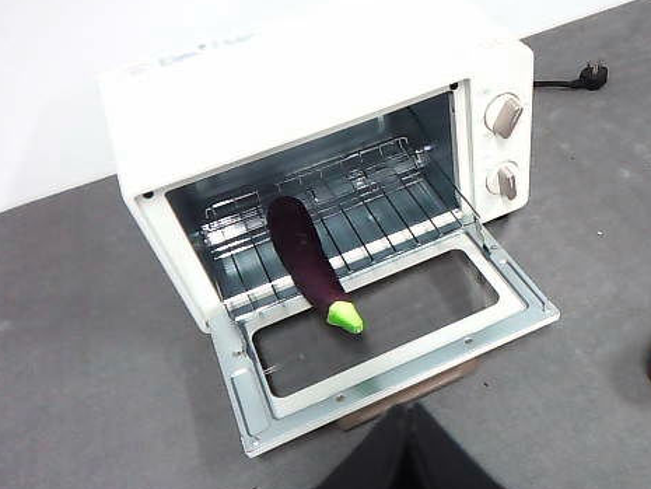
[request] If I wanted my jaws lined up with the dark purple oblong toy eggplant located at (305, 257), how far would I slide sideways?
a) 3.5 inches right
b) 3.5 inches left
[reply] b
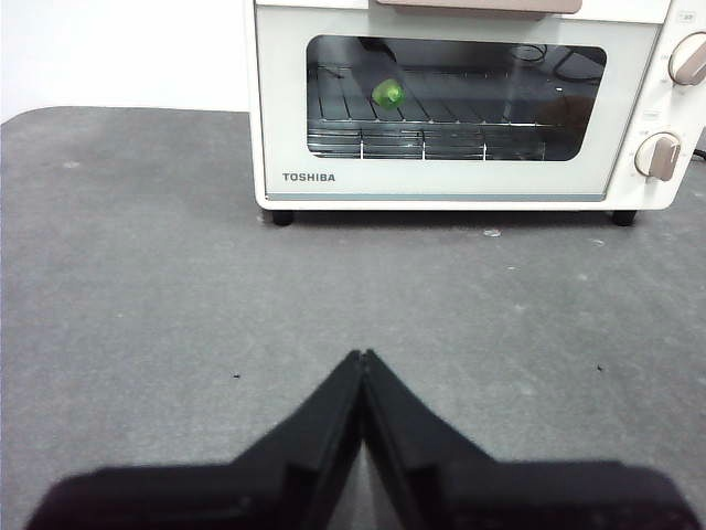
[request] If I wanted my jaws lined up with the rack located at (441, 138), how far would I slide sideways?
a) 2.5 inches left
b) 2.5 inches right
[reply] b
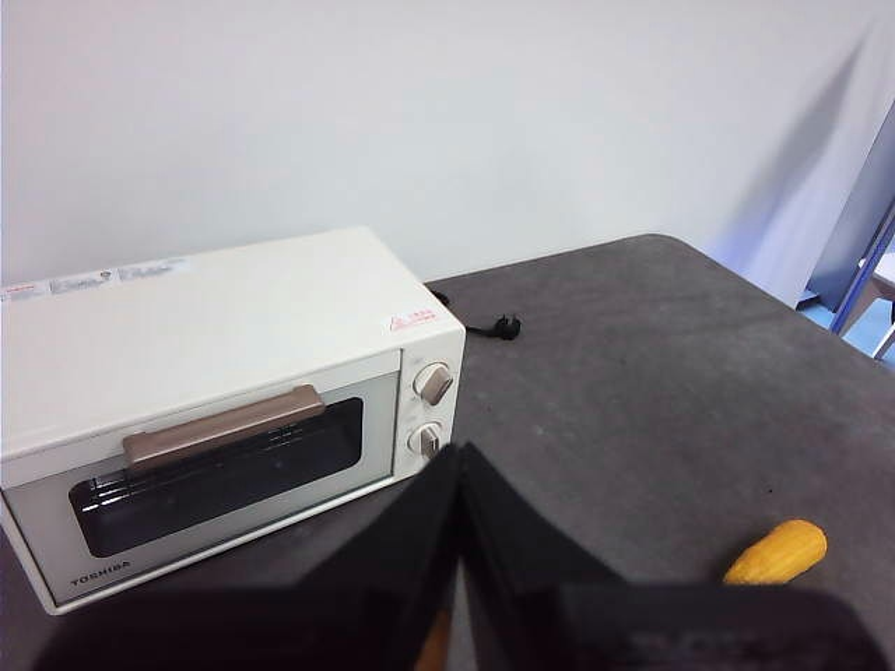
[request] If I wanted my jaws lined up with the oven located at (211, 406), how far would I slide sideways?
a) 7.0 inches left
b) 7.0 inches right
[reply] a
